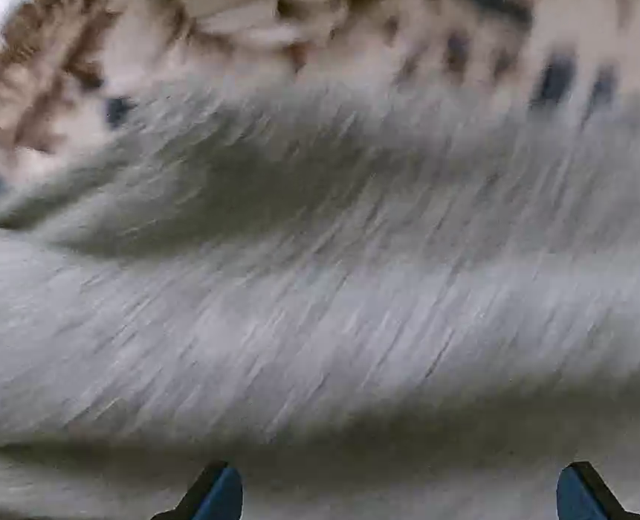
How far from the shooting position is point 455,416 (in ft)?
0.600

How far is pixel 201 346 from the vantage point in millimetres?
208

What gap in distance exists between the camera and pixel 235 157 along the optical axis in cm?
20.3

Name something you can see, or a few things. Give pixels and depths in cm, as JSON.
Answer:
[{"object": "pants", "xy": [401, 299], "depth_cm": 18.8}]

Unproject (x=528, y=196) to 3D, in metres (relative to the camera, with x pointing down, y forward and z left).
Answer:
(-0.030, 0.177, -0.087)

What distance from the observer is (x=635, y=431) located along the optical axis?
0.536ft

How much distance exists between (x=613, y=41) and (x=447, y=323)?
0.159 m

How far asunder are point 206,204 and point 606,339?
0.194 m

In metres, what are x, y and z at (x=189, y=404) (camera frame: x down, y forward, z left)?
(0.069, 0.210, 0.067)

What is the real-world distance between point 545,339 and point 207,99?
188mm

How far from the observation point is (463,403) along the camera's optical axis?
0.182 metres

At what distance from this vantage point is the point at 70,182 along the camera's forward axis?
0.220 metres

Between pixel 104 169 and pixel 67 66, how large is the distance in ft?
0.276

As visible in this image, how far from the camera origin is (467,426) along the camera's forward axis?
0.181 m

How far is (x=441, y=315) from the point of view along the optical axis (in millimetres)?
185
